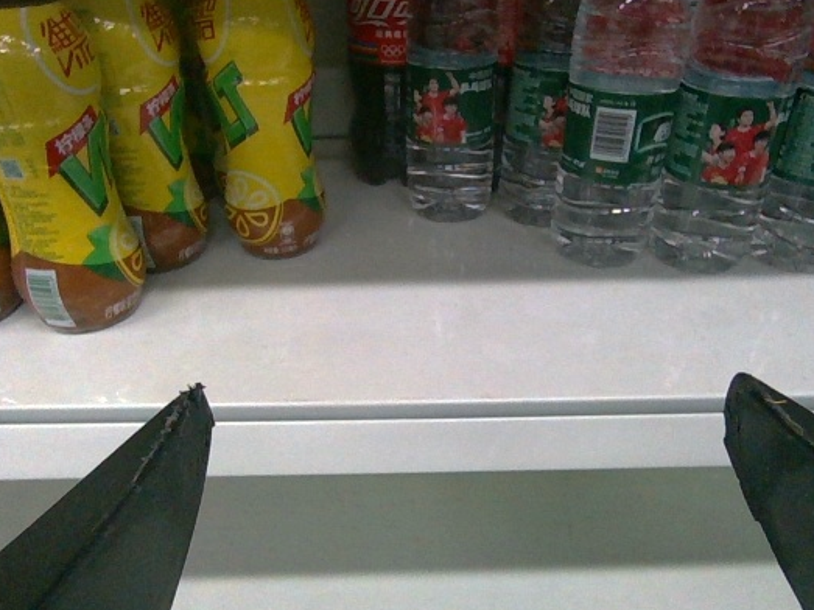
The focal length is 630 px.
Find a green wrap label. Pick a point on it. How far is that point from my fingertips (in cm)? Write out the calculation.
Where the fingertips would meet: at (462, 420), depth ≈ 10.0 cm
Green wrap label: at (617, 131), depth ≈ 36.1 cm
Ahead = object depth - fingertip depth = 36.1 - 10.0 = 26.1 cm
Right of the fingertips ≈ 11.2 cm
Down from the fingertips ≈ -10.8 cm
Straight-line distance = sqrt(ahead^2 + right^2 + down^2) = sqrt(26.1^2 + 11.2^2 + (-10.8)^2) = 30.4 cm
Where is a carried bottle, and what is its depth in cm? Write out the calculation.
Pixel: (634, 17)
Edges: (570, 67), (679, 81)
Size in pixels = sqrt((679 - 570)^2 + (81 - 67)^2) = 110 px
Actual size ≈ 6.1 cm
Depth = focal length * actual size / size in pixels = 630 * 6.1 / 110 = 34.9 cm
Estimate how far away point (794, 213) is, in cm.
38.6
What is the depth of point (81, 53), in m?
0.29
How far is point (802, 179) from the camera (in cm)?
37.5
